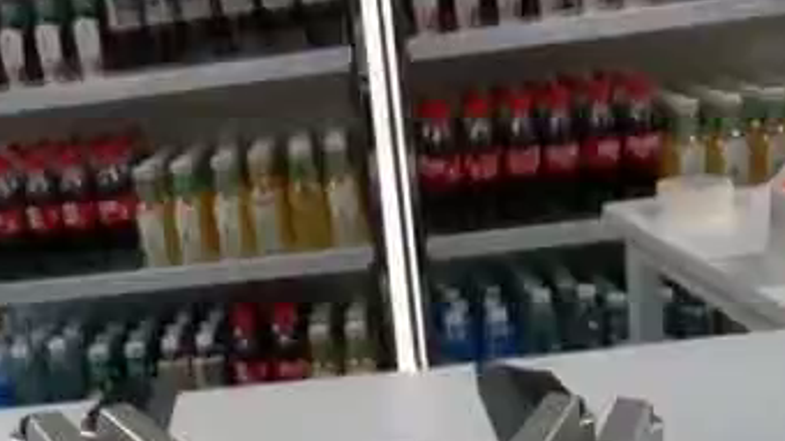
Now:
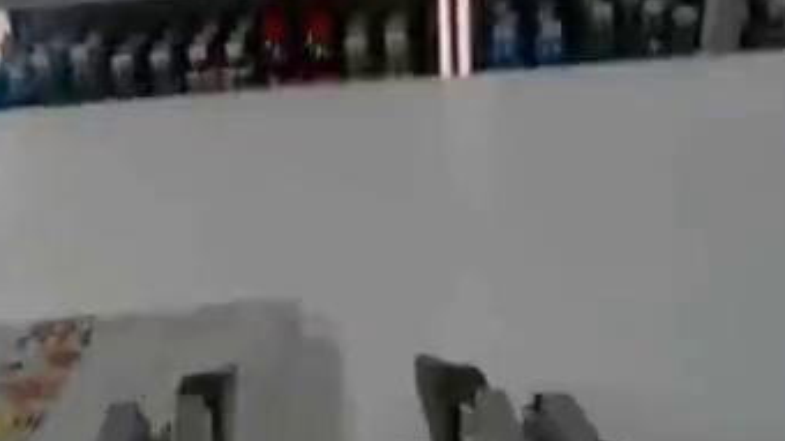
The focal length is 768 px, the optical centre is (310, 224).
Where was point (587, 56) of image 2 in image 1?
[530, 345]
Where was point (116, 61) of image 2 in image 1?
[92, 350]
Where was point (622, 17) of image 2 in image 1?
[559, 301]
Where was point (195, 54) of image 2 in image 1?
[167, 343]
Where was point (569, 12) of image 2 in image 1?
[512, 298]
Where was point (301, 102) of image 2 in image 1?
[252, 399]
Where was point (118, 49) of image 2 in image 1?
[96, 339]
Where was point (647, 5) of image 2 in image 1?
[580, 290]
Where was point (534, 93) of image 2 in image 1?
[456, 386]
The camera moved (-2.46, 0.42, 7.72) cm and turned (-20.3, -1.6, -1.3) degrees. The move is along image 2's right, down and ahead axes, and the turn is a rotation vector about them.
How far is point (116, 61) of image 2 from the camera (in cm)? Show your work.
In image 1: (92, 350)
Lens distortion: small
With the camera's turn undone = (92, 350) rotated by (20.3, 1.6, 1.3) degrees = (114, 70)
Disparity in y = 70 − 61 = 9 px, too small to triangulate
Depth by eye ≈ 142.8 cm
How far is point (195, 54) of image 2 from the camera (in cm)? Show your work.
In image 1: (167, 343)
Lens distortion: small
With the camera's turn undone = (167, 343) rotated by (20.3, 1.6, 1.3) degrees = (189, 65)
Disparity in y = 65 − 54 = 11 px
Pixels from centre = 65 − 224 = -159 px
Depth = (focal length × move down − pixels from centre × move ahead) / disparity = (768 × 0.42 − (-159) × 7.72) / 11 = (322.56 − (-1227.48)) / 11 = 1550.04 / 11 = 140.9 cm
